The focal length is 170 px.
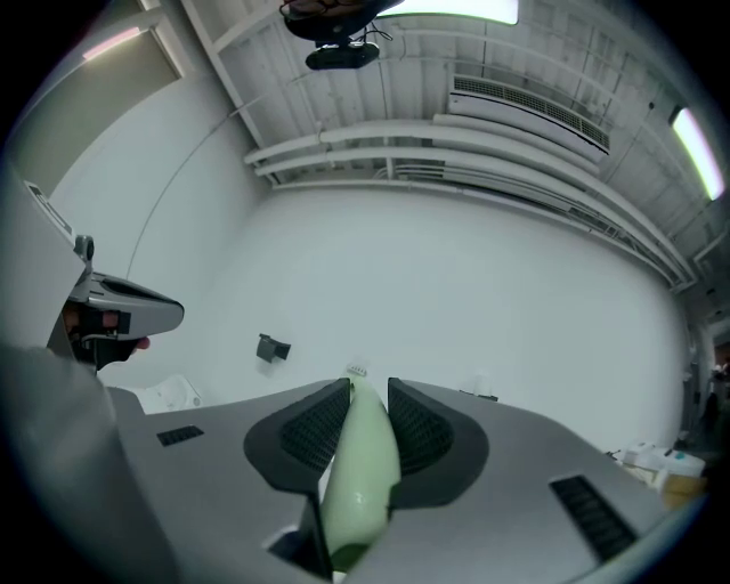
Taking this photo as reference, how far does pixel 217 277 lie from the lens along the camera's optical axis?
51.18 inches

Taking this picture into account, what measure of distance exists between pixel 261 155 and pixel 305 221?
804 millimetres

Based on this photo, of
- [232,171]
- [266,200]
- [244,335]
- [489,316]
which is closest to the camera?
[489,316]

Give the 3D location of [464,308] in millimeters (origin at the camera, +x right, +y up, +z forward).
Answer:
(528, -87, 876)

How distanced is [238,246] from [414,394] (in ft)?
6.25

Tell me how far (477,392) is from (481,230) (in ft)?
3.38

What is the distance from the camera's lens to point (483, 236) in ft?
3.40

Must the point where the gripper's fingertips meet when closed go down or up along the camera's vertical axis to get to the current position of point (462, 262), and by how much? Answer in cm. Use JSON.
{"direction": "up", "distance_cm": 23.9}

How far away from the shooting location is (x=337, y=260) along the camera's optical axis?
1.14 m

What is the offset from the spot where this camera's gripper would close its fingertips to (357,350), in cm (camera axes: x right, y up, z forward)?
(-5.2, -25.3, 77.6)

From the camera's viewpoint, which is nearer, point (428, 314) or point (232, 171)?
point (428, 314)

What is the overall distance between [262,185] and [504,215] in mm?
2390

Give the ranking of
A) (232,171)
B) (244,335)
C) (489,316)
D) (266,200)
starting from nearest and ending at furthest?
(489,316), (244,335), (232,171), (266,200)

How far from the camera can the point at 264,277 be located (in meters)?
1.19

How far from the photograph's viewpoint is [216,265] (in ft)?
4.33

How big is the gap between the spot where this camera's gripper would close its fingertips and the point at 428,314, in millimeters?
860

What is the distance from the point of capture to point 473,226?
1080mm

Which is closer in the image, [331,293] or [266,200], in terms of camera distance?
[331,293]

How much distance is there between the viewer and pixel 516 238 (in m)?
0.99

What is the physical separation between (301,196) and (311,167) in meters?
0.42

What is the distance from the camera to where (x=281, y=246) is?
1288mm

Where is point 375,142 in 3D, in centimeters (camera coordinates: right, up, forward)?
(5.9, 126.6, 117.5)

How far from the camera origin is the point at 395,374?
31.73 inches

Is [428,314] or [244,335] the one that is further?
[244,335]

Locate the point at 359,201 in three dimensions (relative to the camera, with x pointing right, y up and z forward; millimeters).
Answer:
(-75, 776, 1359)

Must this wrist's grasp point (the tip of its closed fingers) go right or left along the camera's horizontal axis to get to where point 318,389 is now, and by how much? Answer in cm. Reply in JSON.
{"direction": "left", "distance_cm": 2.1}

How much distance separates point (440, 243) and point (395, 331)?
2.130ft
